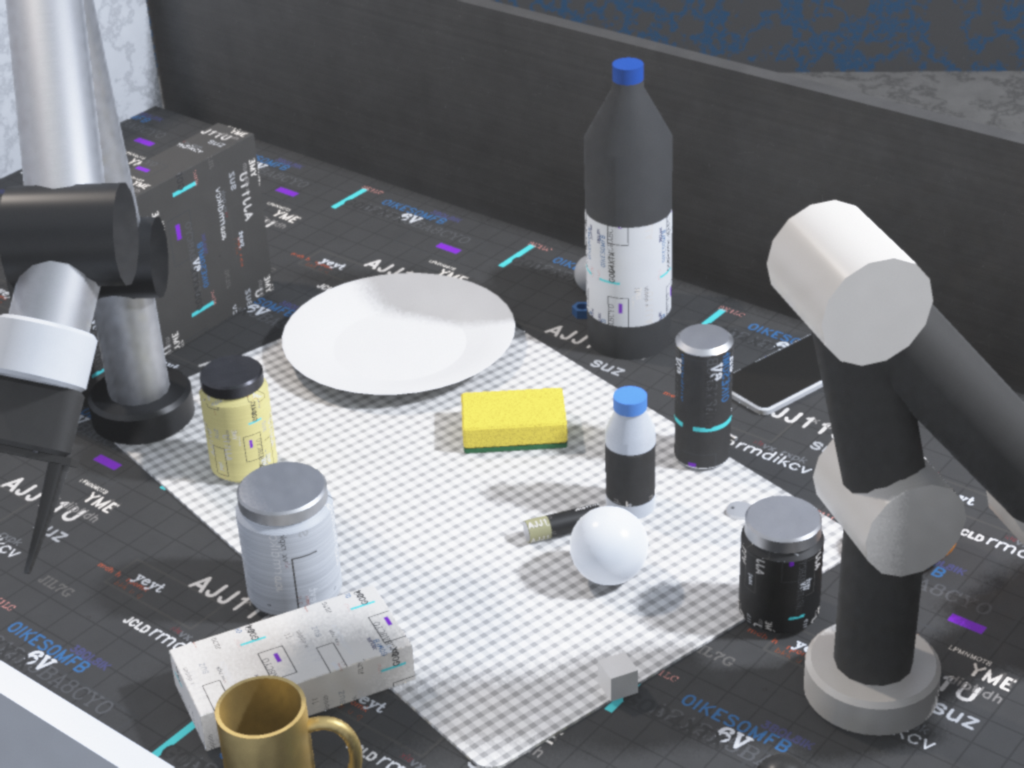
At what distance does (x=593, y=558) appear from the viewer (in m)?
1.528

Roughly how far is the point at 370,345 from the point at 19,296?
0.619m

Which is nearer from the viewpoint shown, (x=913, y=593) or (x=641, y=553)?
(x=913, y=593)

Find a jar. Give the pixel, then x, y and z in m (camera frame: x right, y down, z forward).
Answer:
(781, 564), at (0.218, 0.146, 1.458)

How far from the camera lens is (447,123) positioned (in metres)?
2.174

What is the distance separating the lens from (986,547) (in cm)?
159.3

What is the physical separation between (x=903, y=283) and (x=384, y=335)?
0.839 metres

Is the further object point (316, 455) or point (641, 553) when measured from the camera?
point (316, 455)

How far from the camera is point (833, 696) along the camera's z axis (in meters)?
1.397

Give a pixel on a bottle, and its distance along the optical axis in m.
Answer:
[628,220], 1.788 m

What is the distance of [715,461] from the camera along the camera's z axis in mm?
1696

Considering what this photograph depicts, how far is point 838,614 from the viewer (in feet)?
4.591

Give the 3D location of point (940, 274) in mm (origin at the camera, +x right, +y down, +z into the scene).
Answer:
(434, -111, 1828)

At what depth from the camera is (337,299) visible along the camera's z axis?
1.968 m

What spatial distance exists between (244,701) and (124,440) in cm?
50.6

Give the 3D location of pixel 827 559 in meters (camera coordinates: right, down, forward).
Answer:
(0.277, 0.154, 1.584)

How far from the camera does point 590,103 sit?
2017mm

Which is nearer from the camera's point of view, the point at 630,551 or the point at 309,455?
the point at 630,551

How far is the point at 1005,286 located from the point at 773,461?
0.303 m
